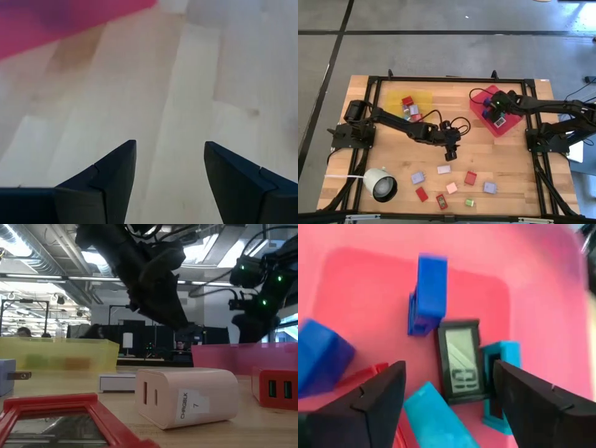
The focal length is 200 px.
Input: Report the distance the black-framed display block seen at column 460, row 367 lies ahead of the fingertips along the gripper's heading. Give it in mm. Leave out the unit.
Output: 38
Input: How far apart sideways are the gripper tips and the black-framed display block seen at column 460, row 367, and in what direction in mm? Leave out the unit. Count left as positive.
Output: -10
